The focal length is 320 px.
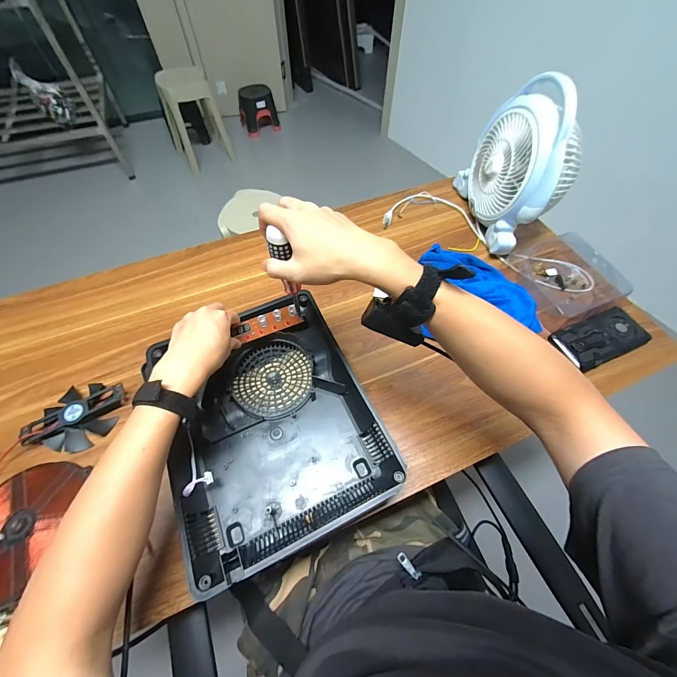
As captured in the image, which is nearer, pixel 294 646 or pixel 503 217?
pixel 294 646

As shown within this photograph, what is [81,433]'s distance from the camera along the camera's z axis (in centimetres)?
46.7

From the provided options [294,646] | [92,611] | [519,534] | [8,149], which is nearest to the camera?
[92,611]

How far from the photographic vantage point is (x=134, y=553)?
286 mm

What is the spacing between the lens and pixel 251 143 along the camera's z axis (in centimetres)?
234.4

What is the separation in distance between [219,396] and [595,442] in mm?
444

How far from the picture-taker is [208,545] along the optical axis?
1.300 feet

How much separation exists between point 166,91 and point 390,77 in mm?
1453

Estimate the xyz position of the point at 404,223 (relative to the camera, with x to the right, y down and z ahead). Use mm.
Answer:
(152, -267, 737)

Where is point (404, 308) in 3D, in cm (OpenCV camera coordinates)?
(6.4, -2.9, 30.7)

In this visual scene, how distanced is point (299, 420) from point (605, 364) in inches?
21.26

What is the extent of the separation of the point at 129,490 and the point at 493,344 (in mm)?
361

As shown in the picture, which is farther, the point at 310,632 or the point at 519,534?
the point at 519,534

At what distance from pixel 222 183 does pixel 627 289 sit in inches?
94.10

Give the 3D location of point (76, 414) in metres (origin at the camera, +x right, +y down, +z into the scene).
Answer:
(-0.386, 0.111, 0.468)

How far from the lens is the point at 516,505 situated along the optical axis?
20.21 inches

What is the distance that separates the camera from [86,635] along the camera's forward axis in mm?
239

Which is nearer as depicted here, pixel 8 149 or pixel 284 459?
pixel 284 459

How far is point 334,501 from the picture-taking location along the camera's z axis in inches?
16.38

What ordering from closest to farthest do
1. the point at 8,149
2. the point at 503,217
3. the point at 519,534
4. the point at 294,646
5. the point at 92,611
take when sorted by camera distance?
the point at 92,611 → the point at 294,646 → the point at 519,534 → the point at 503,217 → the point at 8,149

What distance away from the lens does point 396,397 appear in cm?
50.8

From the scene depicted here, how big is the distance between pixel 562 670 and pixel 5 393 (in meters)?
0.76

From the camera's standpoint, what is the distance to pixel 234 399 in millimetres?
473
